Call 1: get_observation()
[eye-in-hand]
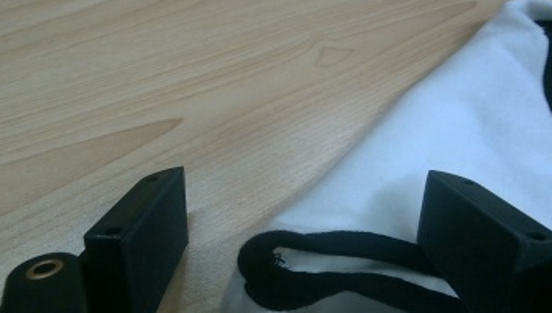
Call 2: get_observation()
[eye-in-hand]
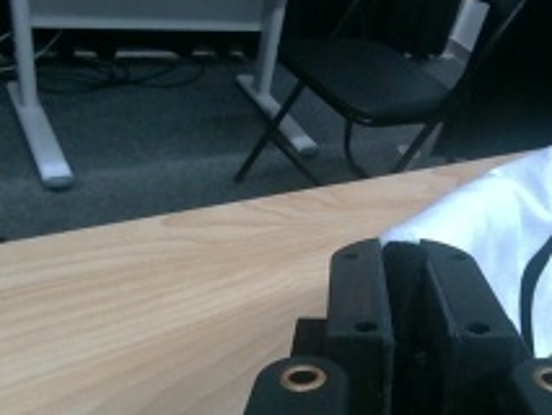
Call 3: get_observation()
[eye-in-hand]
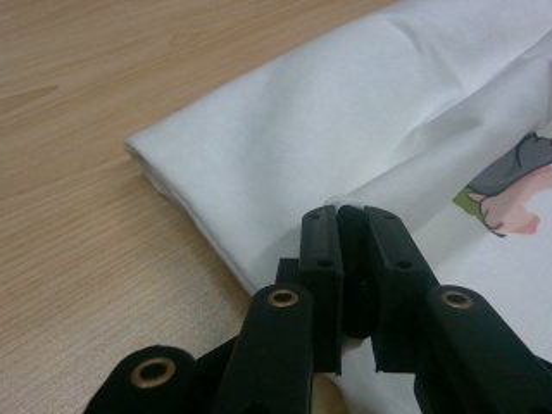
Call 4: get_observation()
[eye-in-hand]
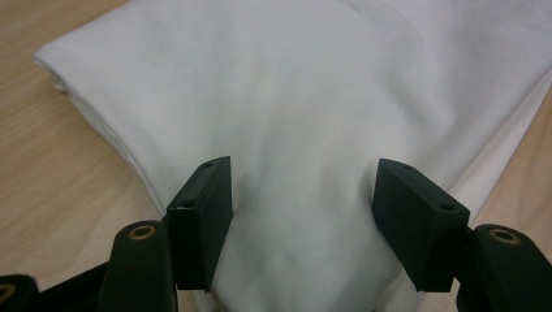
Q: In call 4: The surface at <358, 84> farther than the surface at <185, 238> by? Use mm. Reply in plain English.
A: The difference in camera distance, the surface at <358, 84> minus the surface at <185, 238>, is 58 mm.
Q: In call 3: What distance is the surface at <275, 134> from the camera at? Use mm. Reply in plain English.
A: The estimated depth of the surface at <275, 134> from the camera is 148 mm.
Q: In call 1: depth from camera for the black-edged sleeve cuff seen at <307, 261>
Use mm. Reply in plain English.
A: The camera is separated from the black-edged sleeve cuff seen at <307, 261> by 85 mm.
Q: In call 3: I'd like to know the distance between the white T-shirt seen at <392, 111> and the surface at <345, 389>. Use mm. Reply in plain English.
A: The direct distance between the white T-shirt seen at <392, 111> and the surface at <345, 389> works out to 130 mm.
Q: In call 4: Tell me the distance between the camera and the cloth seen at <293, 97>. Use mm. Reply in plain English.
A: By my estimate, the cloth seen at <293, 97> is 119 mm from the camera.
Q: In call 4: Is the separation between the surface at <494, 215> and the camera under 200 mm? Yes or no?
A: yes
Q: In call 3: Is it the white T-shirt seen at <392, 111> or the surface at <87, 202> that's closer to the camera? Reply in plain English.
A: Between the white T-shirt seen at <392, 111> and the surface at <87, 202>, the one closer to the camera is the surface at <87, 202>.
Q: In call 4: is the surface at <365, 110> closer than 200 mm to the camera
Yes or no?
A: yes
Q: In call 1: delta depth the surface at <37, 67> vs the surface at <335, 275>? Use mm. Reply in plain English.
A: The front-to-back separation from the surface at <335, 275> back to the surface at <37, 67> is 48 mm.
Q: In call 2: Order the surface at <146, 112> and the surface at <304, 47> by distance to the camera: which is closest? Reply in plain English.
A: Looking at the surface at <146, 112> and the surface at <304, 47>, what sits nearer the lens is the surface at <304, 47>.
